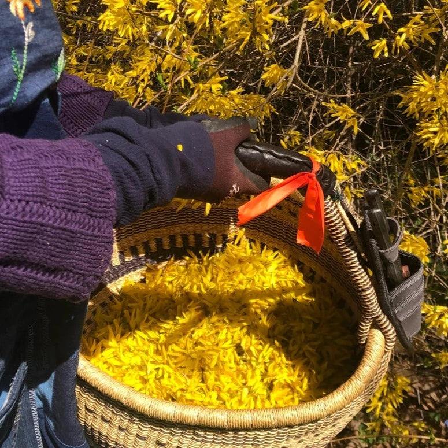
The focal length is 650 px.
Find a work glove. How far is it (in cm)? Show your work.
Position in the image: (229, 161)
Edge pixels: (224, 119), (234, 195)
Size in pixels = √((234 - 224)² + (195 - 119)²) = 77 px
Actual size ≈ 7.7 cm
Distance = focal length × actual size / size in pixels = 650 × 7.7 / 77 = 65.0 cm
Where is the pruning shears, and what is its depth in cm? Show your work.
Position in the image: (384, 238)
Edge pixels: (369, 189), (397, 284)
Size in pixels = √((397 - 369)² + (284 - 189)²) = 99 px
Actual size ≈ 11.2 cm
Distance = focal length × actual size / size in pixels = 650 × 11.2 / 99 = 73.5 cm
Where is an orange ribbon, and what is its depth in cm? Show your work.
Position in the image: (306, 213)
Edge pixels: (249, 200), (324, 214)
Size in pixels = √((324 - 249)² + (214 - 200)²) = 76 px
Actual size ≈ 8.4 cm
Distance = focal length × actual size / size in pixels = 650 × 8.4 / 76 = 71.8 cm
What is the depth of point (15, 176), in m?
0.50
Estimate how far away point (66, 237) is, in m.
0.52
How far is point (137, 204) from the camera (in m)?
0.57
